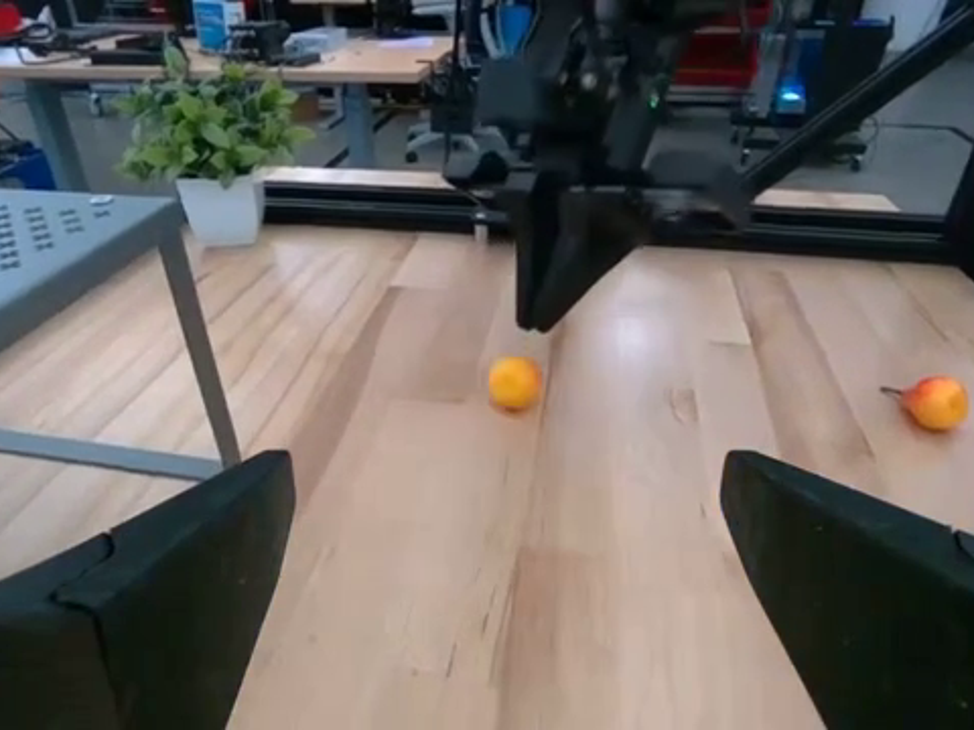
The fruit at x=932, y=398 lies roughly 37.2 cm from the fingertips.
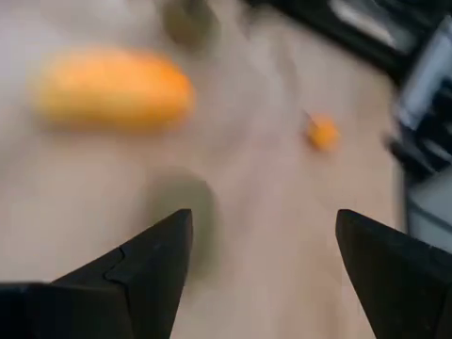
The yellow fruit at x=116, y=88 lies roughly 17.1 cm from the fingertips.
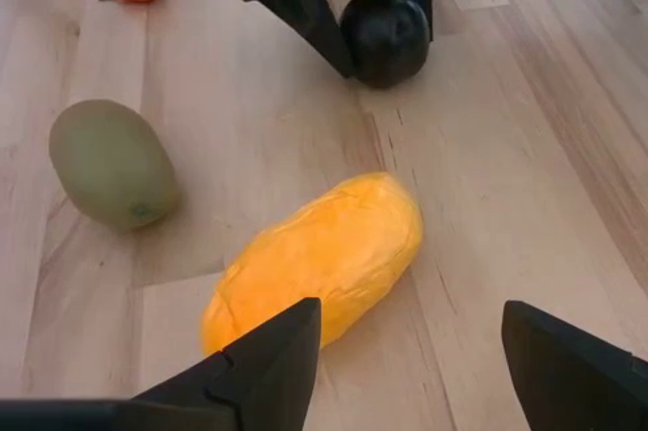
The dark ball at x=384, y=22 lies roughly 20.4 cm from the fingertips.
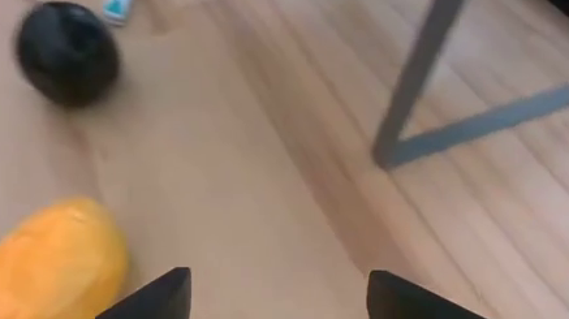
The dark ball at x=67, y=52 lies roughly 19.5 cm from the fingertips.
